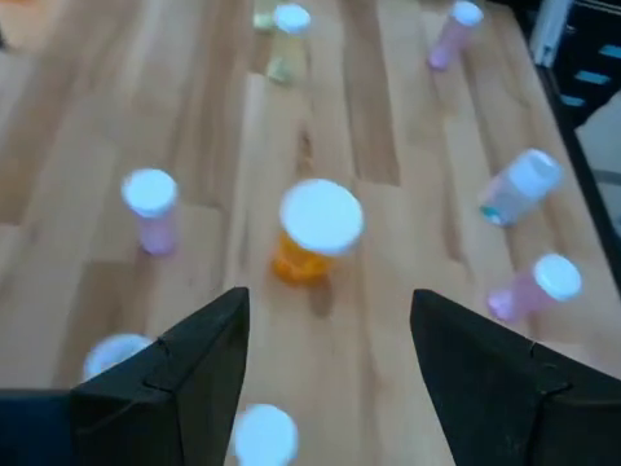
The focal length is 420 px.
> Working left-to-right across the frame, which of the white cap at (x=321, y=214) and the small pink bottle at (x=149, y=187) gets handled last, the white cap at (x=321, y=214) or the small pink bottle at (x=149, y=187)?
the white cap
> If the image were flipped so that up becomes down, which side of the white cap at (x=321, y=214) would the small pink bottle at (x=149, y=187) be on, right or left?
left
